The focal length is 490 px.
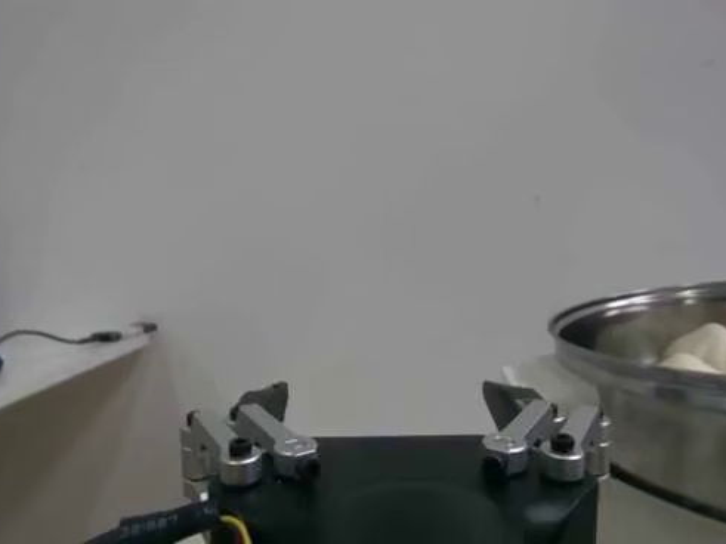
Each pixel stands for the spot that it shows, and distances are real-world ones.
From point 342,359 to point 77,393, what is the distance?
0.400 metres

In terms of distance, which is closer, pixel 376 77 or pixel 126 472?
pixel 376 77

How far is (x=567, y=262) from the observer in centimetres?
63.9

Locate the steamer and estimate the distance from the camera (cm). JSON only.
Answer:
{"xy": [654, 407], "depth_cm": 25.5}

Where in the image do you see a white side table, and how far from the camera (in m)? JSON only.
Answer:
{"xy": [18, 385], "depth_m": 0.457}

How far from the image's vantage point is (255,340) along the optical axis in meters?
0.684

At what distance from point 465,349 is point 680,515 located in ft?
1.366

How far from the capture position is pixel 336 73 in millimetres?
644

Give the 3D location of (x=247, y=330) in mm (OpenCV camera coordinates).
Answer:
(-162, 82, 684)

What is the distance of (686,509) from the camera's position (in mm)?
242

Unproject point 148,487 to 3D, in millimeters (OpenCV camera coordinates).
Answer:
(-321, 322, 716)

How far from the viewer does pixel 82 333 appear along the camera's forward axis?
0.704 metres

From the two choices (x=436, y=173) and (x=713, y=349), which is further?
(x=436, y=173)

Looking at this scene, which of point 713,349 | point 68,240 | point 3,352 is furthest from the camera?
point 68,240

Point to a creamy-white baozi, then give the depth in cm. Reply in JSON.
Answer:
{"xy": [719, 348], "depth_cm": 37.7}

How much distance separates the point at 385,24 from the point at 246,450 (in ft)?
2.014

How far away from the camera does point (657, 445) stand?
25.6 centimetres

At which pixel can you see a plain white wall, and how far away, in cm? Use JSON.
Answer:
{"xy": [371, 163], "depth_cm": 65.0}

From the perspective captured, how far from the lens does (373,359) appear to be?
673 mm

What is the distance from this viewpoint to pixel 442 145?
0.641m

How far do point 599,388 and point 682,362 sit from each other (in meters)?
0.144
